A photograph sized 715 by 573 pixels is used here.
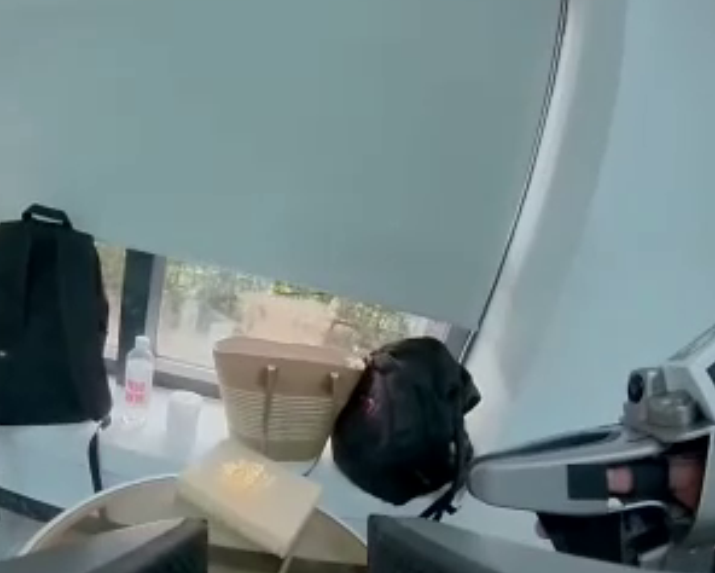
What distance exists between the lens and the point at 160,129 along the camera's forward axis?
79.7cm

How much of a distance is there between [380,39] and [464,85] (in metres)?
0.246

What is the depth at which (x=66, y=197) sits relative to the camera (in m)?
0.764

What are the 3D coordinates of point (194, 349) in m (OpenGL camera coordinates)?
(-0.565, -0.211, -1.172)

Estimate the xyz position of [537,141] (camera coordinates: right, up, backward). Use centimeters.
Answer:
(51.5, 41.7, -101.0)

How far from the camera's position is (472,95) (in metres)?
0.946

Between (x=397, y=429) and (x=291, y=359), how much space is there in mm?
286

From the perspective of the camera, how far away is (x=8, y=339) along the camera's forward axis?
592 mm

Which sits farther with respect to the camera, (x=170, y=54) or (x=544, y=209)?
(x=544, y=209)

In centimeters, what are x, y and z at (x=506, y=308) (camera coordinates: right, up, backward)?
(41.4, -5.3, -101.0)

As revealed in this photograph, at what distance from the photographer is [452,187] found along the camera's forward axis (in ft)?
3.211

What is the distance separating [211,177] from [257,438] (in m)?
0.643

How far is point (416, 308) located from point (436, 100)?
0.549 metres

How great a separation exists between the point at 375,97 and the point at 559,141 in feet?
1.652

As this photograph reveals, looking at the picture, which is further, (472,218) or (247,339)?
(472,218)

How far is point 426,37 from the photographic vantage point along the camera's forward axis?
35.20 inches

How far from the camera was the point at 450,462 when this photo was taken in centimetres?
72.7

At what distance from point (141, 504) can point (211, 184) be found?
73.5 centimetres

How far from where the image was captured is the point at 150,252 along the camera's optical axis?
0.840 meters

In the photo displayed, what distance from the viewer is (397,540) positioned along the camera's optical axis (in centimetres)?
7.7

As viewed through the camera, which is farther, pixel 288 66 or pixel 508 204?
pixel 508 204
